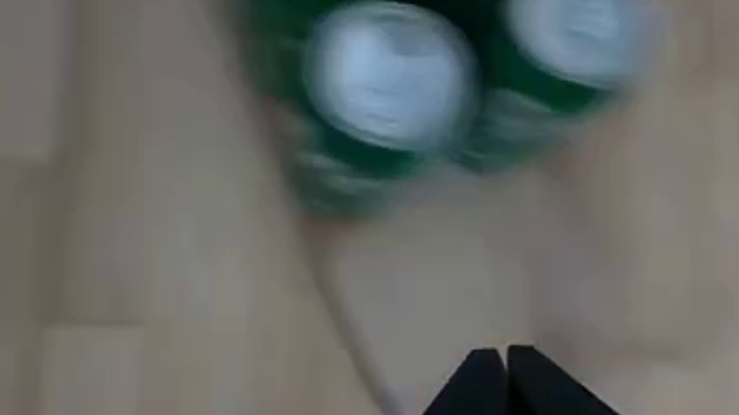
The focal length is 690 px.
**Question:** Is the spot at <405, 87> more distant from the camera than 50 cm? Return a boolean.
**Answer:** False

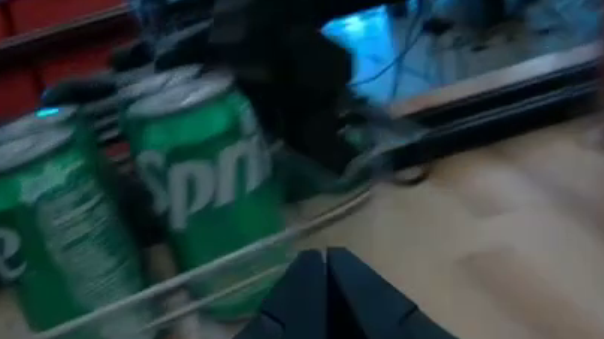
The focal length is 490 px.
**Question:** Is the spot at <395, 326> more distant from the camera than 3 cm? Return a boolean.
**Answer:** True

